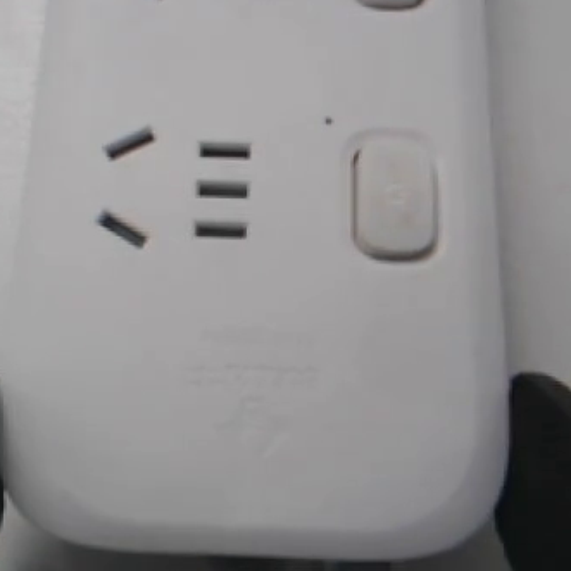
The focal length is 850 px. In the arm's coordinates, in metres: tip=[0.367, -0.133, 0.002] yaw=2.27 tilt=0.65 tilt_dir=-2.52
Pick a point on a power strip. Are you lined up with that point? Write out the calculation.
Power strip: pixel (252, 299)
Where the gripper would land if lowered straight down: (260, 469)
Error right in the image ≈ -0.001 m
Error up in the image ≈ 0.022 m
Image right, in the arm's axes = (cos(yaw), sin(yaw)) = (cos(2.27), sin(2.27)) = (-0.644, 0.765)
Image up, in the arm's axes = (-sin(yaw), cos(yaw)) = (-0.765, -0.644)
Move = error right · image right + error up · image up = -0.001 · (-0.644, 0.765) + 0.022 · (-0.765, -0.644) = (-0.016, -0.015) m
Goal = tip + move = (0.367, -0.133) + (-0.016, -0.015) = (0.351, -0.148) m
Length of the move = √((-0.016)² + (-0.015)²) = 0.022 m
Lined up (within 0.02 m)? 0.022 ≥ 0.02, so no
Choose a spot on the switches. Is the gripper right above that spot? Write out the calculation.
Switches: pixel (392, 195)
Where the gripper would land if lowered straight down: (260, 469)
Error right in the image ≈ 0.019 m
Error up in the image ≈ 0.038 m
Image right, in the arm's axes = (cos(yaw), sin(yaw)) = (cos(2.27), sin(2.27)) = (-0.644, 0.765)
Image up, in the arm's axes = (-sin(yaw), cos(yaw)) = (-0.765, -0.644)
Move = error right · image right + error up · image up = 0.019 · (-0.644, 0.765) + 0.038 · (-0.765, -0.644) = (-0.041, -0.010) m
Goal = tip + move = (0.367, -0.133) + (-0.041, -0.010) = (0.326, -0.143) m
Length of the move = √((-0.041)² + (-0.010)²) = 0.042 m
Lined up (within 0.02 m)? 0.042 ≥ 0.02, so no
